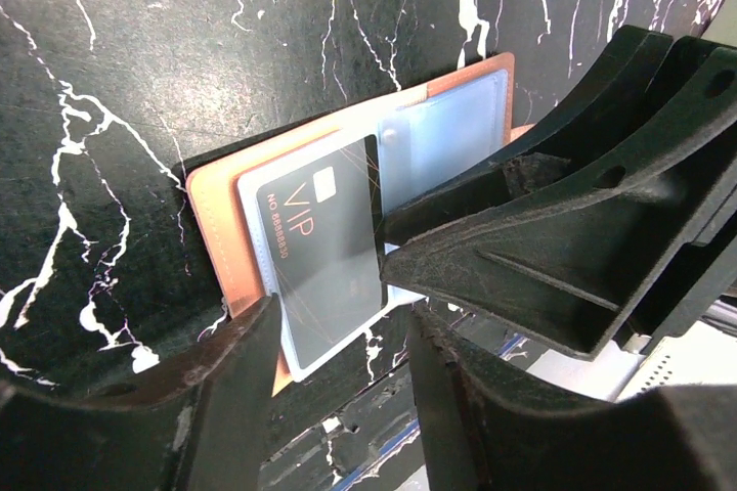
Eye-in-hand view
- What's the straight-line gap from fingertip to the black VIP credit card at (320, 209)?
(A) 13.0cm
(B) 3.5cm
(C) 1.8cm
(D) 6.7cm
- (B)
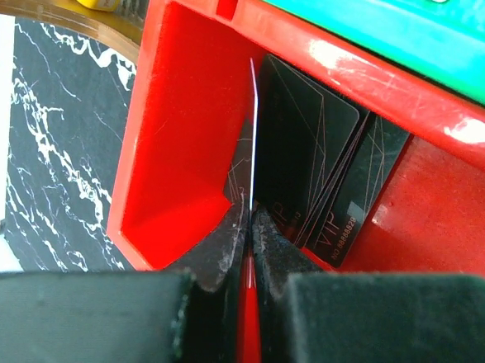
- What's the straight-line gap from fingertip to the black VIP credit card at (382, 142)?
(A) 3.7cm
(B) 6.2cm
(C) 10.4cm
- (B)
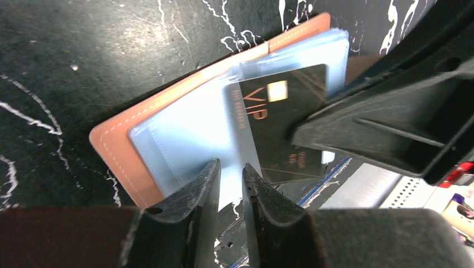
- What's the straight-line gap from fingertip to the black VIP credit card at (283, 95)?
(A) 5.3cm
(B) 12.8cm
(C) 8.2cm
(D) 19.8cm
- (A)
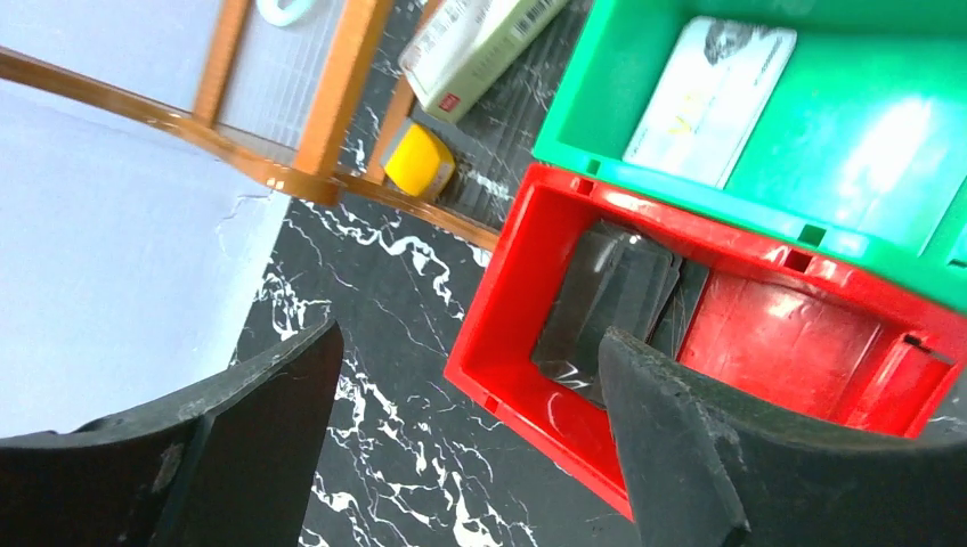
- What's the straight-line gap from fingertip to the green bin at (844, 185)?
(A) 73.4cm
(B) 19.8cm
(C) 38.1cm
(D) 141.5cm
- (B)
